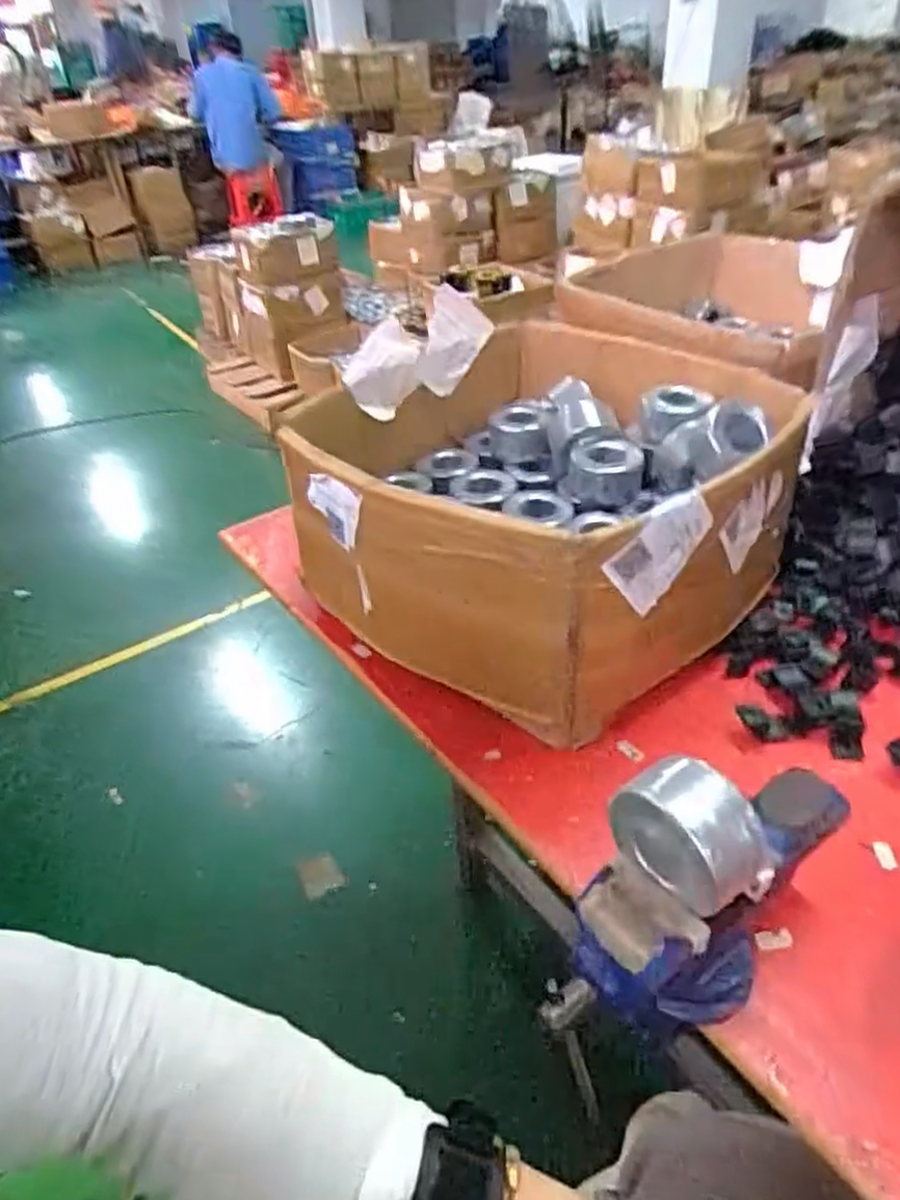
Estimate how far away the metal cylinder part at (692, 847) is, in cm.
35.1
